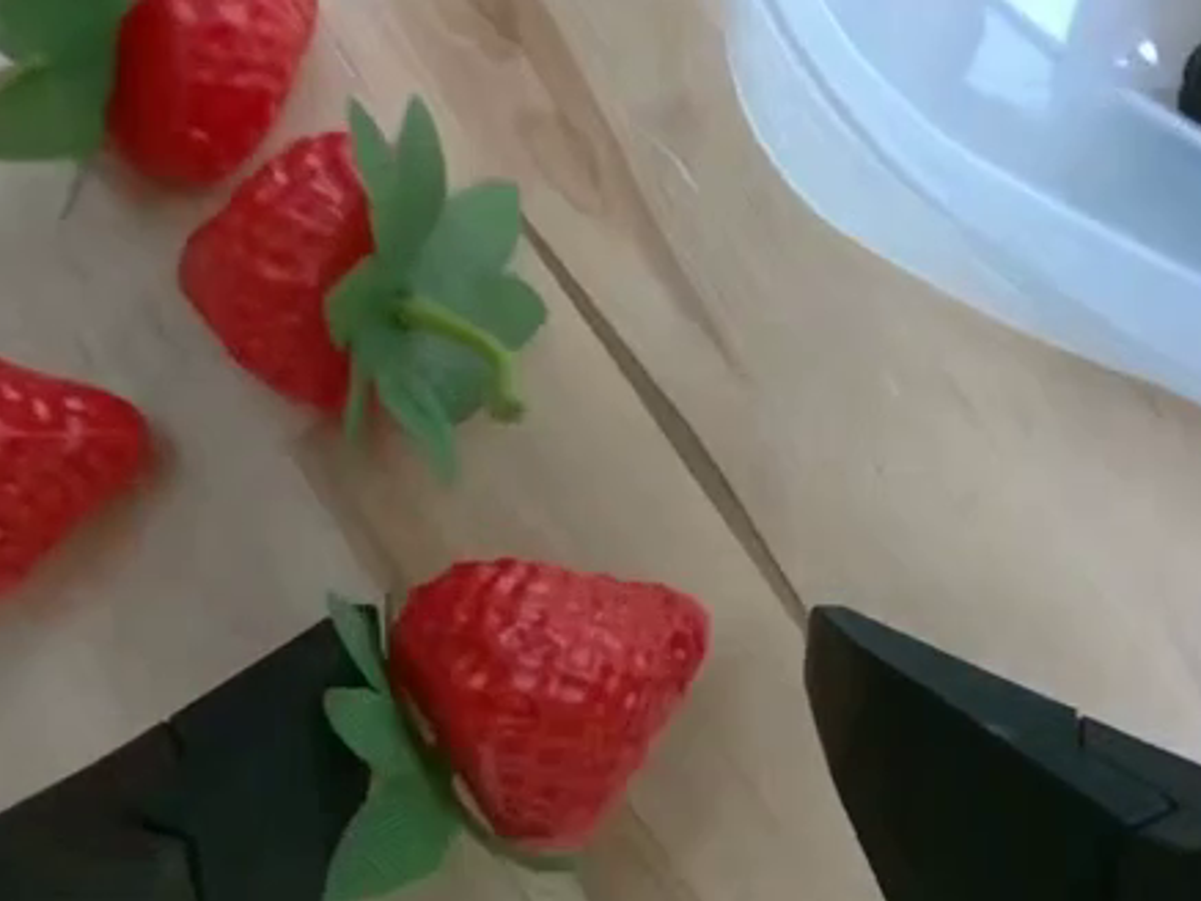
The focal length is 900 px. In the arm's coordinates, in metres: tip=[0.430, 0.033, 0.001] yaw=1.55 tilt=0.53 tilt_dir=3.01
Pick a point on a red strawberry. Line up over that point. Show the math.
Red strawberry: pixel (548, 657)
Going straight down, the gripper lands at: (622, 644)
Gap right in the image ≈ -0.011 m
Gap up in the image ≈ -0.001 m
Image right, in the arm's axes = (cos(yaw), sin(yaw)) = (cos(1.55), sin(1.55)) = (0.021, 1.000)
Image up, in the arm's axes = (-sin(yaw), cos(yaw)) = (-1.000, 0.021)
Move = gap right · image right + gap up · image up = -0.011 · (0.021, 1.000) + (-0.001) · (-1.000, 0.021) = (0.001, -0.011) m
New position = tip + move = (0.430, 0.033) + (0.001, -0.011) = (0.431, 0.022) m
Length of the move = √(0.001² + (-0.011)²) = 0.011 m
Lined up before moving (within 0.02 m)? 0.011 < 0.02, so yes
